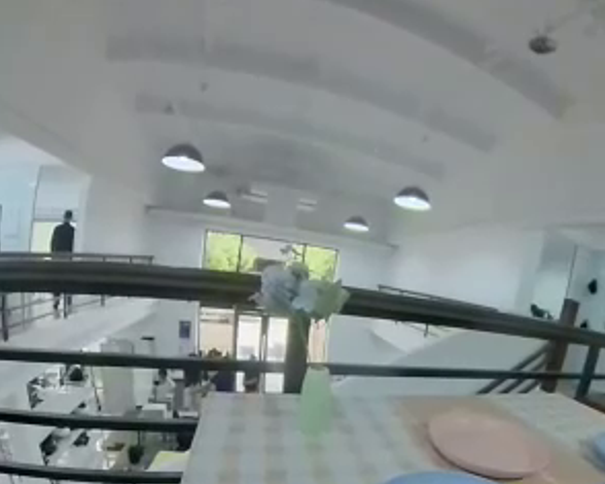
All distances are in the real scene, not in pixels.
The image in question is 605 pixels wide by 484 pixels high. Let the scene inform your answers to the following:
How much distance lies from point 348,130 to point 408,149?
92.5 centimetres

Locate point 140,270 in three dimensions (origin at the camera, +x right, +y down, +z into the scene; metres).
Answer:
(-0.382, 0.048, 0.773)

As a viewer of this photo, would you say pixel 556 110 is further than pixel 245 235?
No

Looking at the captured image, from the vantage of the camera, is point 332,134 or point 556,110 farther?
point 332,134

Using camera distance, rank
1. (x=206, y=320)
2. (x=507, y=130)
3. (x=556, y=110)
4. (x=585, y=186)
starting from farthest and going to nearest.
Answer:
(x=206, y=320)
(x=507, y=130)
(x=556, y=110)
(x=585, y=186)

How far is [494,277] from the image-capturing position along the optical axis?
397.5 centimetres

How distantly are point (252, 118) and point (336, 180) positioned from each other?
1.89 metres

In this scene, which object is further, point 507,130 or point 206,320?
point 206,320

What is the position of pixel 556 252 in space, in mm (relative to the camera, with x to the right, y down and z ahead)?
(3978, -128, 4040)

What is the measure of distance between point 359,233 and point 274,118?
2.74 metres

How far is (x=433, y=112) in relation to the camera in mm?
3998

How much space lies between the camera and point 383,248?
6218 millimetres

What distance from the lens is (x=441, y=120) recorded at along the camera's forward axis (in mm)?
4064

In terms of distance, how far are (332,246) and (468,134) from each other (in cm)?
336.8

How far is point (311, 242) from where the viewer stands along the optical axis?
661.6 cm

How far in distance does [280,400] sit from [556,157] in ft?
13.82

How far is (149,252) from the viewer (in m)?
6.58

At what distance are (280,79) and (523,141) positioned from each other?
3.21 metres

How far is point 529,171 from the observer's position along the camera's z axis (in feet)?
11.59

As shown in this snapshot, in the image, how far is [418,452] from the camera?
1.431ft

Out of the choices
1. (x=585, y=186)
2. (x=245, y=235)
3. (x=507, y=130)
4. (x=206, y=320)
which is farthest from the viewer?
(x=245, y=235)

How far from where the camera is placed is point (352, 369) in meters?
0.85

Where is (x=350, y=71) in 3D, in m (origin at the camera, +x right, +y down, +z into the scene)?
(0.445, -2.040, 3.801)
